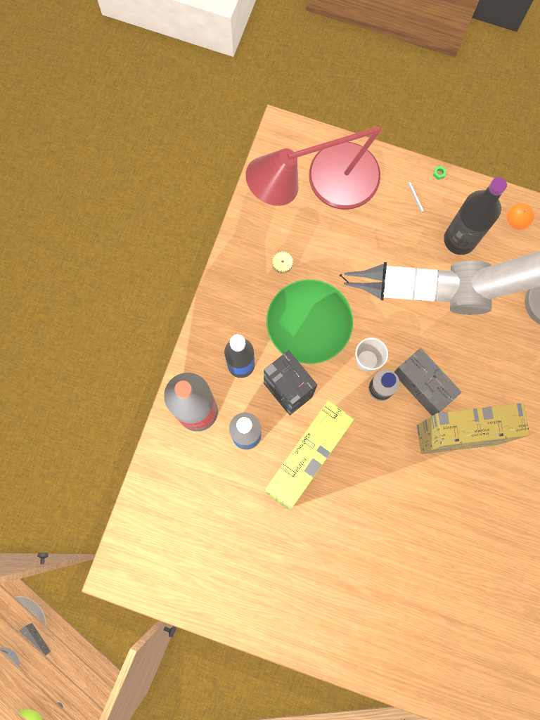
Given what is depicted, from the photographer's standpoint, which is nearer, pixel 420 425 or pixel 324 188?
pixel 420 425

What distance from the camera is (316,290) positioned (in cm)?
173.2

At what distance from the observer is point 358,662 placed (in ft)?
5.271

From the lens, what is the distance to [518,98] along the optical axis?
2.797 meters

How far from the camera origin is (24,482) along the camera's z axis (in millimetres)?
2525

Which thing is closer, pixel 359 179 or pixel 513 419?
pixel 513 419

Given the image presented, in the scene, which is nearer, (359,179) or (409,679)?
(409,679)

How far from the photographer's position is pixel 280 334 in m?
1.724

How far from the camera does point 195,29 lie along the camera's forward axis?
272.9cm

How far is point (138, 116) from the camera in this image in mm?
2775

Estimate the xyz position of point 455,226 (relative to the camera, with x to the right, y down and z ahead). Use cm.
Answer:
(39.8, -28.5, 167.7)

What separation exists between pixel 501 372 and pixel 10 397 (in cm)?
161.1

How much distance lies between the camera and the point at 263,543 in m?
1.652

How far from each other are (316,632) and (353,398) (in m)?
0.496

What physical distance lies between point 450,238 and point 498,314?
20.1 cm

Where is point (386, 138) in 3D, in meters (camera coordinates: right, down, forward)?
(0.411, -0.780, 2.764)

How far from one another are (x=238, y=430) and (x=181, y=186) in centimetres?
144.6

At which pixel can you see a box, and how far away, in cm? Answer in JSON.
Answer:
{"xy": [472, 428], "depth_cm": 149.0}
